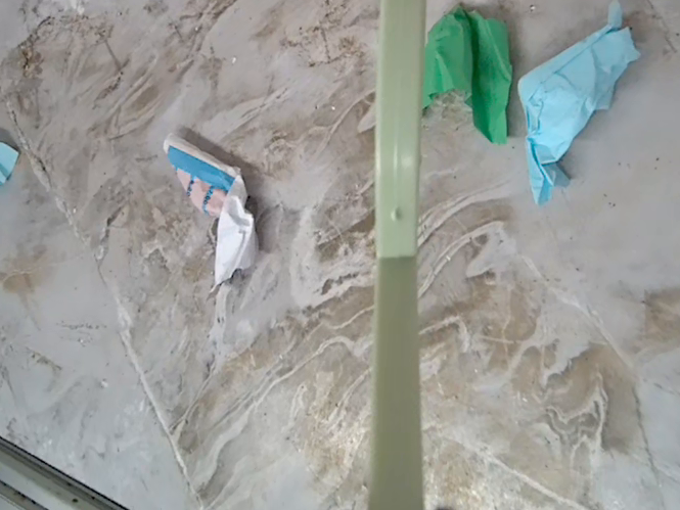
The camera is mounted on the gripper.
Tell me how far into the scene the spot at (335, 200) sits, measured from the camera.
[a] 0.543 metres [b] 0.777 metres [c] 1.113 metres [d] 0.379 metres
d
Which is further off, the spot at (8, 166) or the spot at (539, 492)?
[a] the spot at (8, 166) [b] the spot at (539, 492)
a
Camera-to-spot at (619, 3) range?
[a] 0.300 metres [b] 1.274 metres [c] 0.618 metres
a
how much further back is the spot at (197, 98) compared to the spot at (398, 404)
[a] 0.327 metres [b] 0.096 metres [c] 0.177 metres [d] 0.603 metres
a
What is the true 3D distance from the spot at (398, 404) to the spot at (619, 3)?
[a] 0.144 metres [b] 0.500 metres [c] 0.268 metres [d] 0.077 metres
c
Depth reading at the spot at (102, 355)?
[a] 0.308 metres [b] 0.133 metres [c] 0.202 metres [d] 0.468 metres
d
